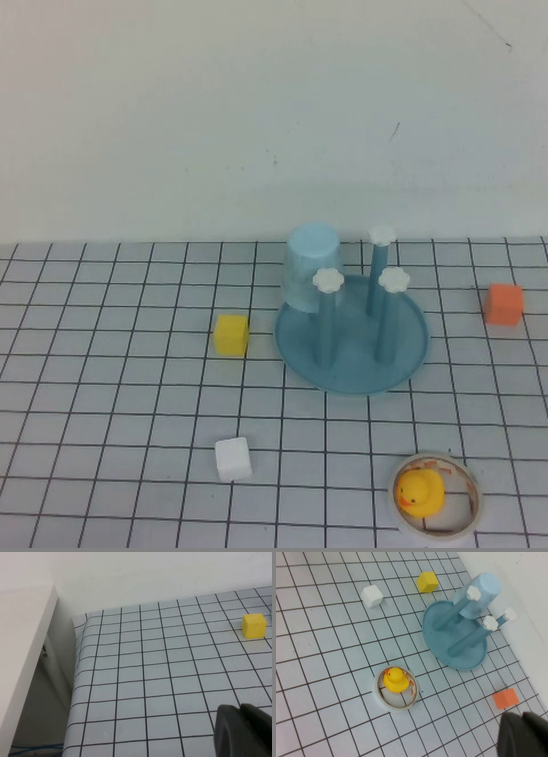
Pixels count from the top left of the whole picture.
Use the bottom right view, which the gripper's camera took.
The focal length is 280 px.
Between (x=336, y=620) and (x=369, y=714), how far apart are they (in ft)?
0.642

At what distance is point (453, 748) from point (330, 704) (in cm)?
25.7

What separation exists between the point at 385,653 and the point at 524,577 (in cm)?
39.9

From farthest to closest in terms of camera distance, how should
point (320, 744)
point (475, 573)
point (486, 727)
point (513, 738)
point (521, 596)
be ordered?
point (475, 573) > point (521, 596) > point (486, 727) > point (320, 744) > point (513, 738)

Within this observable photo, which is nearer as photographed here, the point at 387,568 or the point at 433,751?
the point at 433,751

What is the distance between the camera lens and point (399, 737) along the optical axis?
1.669 ft

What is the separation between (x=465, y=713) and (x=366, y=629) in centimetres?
27.7

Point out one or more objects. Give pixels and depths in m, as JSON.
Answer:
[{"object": "stand", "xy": [454, 639], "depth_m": 0.671}]

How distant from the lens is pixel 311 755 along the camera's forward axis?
432 millimetres

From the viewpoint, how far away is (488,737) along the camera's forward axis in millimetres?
609

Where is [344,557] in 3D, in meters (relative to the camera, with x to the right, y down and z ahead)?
(-0.152, -0.214, 0.620)

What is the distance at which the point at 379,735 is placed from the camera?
493 millimetres

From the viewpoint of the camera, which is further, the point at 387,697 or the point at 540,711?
the point at 540,711

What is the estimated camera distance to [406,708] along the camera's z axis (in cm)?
51.9

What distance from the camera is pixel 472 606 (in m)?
0.605

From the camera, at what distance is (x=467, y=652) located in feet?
2.211

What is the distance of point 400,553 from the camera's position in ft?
2.326

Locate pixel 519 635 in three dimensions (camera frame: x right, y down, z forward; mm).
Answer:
(282, -49, 742)
